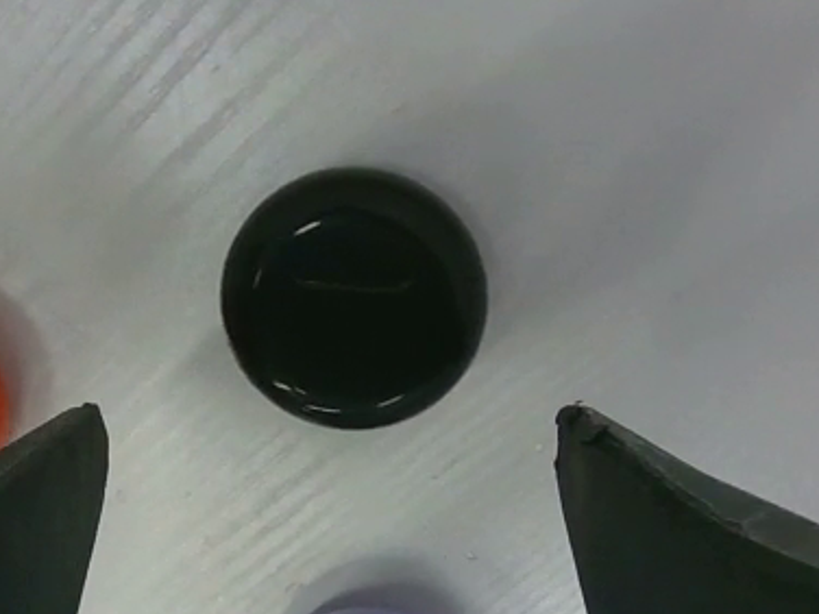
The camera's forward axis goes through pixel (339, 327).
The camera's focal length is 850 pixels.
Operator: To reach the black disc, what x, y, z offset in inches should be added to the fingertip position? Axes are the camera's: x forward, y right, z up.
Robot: (0.0, 0.2, 1.0)
